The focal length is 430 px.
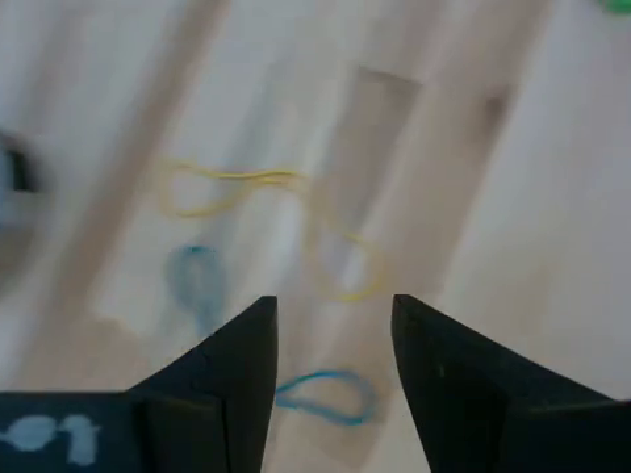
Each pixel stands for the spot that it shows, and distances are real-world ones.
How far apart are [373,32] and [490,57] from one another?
6.2cm

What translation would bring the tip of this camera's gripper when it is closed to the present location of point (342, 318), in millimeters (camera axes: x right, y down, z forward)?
(7, 20, 100)

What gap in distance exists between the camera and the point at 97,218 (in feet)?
0.82

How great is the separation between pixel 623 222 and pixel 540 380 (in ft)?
0.54

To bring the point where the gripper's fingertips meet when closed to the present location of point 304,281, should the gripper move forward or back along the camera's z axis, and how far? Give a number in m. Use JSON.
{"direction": "forward", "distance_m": 0.108}

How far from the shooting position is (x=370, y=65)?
230 mm

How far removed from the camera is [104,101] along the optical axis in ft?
0.87

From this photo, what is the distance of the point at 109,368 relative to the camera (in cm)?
23.3

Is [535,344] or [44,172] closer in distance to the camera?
[535,344]

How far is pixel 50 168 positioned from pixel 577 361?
0.31 m

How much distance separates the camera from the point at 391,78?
226mm

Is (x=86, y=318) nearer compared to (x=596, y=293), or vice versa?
(x=596, y=293)

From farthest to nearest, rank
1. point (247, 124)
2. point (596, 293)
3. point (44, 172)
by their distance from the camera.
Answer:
point (44, 172), point (247, 124), point (596, 293)

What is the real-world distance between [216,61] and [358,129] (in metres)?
0.10

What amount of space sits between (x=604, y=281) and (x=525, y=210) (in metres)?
0.04

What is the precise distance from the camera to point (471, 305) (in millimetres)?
198

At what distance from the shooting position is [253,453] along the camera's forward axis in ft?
0.25

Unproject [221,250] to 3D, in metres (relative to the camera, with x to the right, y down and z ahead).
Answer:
(-0.051, 0.008, 0.230)

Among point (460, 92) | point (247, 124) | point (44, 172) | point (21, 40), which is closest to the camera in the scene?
point (460, 92)

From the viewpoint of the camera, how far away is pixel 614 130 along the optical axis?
198 mm

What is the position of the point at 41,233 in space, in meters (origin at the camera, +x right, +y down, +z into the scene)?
(-0.172, -0.002, 0.259)

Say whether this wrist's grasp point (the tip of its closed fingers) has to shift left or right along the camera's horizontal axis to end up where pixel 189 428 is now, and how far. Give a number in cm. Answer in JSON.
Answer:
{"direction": "left", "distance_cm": 1.9}

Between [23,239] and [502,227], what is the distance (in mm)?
271

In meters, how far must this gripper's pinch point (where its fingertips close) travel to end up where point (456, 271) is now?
0.11

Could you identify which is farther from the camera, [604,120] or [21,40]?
[21,40]

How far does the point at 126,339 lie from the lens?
0.23 meters

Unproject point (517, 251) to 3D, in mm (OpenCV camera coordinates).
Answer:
(92, 7, 198)
